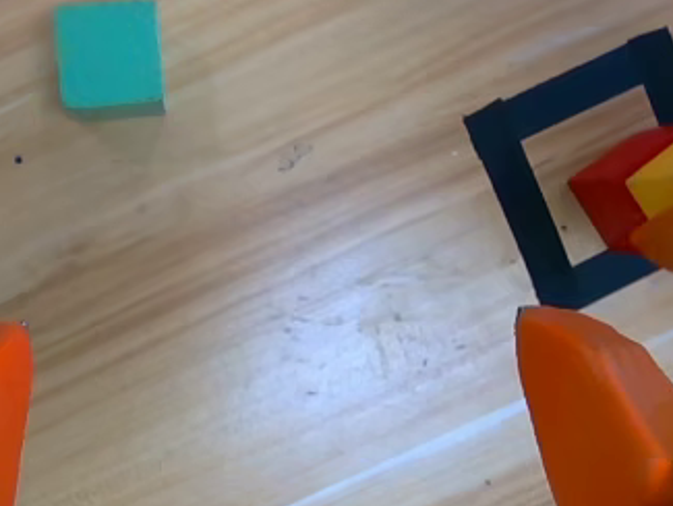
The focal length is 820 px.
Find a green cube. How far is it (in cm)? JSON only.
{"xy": [108, 52], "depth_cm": 31.9}
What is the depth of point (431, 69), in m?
0.364
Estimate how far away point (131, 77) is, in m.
0.320
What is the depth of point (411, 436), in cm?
37.9
